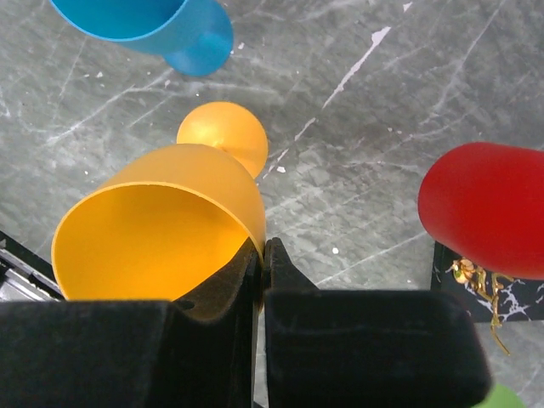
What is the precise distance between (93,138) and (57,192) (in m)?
0.074

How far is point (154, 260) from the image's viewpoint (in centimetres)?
17.1

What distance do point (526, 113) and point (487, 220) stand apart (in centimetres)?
24.7

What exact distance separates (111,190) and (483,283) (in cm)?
37.4

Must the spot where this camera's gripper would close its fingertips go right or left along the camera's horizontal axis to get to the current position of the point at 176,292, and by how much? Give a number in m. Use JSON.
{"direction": "left", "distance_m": 0.049}

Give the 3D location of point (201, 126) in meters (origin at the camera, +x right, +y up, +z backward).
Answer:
(-0.060, 0.059, -0.261)

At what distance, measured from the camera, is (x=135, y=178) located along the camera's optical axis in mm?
115

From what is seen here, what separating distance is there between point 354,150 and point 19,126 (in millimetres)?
349

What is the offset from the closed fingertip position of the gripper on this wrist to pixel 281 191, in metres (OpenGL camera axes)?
(0.007, 0.028, -0.214)

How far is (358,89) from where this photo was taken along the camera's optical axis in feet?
1.112

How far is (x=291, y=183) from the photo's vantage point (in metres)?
0.361

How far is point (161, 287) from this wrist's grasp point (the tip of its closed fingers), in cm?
6.3

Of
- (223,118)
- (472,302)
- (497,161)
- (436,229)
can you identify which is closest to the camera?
(497,161)

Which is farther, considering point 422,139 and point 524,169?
point 422,139

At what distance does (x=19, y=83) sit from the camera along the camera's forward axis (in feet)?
1.086

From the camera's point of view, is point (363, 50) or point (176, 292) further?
point (363, 50)

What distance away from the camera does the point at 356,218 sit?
0.373 m

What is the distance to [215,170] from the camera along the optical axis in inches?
5.28

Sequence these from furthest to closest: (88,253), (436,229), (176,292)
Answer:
(436,229), (176,292), (88,253)

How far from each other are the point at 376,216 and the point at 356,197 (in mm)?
32

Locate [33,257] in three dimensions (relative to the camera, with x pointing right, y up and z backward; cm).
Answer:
(-28.1, -6.5, -37.9)

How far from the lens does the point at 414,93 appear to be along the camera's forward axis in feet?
1.119

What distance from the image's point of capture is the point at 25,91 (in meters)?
0.333

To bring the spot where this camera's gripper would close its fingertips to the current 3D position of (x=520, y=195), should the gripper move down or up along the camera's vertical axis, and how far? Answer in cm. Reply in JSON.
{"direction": "up", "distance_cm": 2.0}

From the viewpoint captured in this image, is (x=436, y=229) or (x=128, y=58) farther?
(x=128, y=58)

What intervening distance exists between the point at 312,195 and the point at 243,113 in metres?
0.137

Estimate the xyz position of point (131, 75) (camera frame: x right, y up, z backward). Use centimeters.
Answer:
(-14.7, 12.6, -33.1)
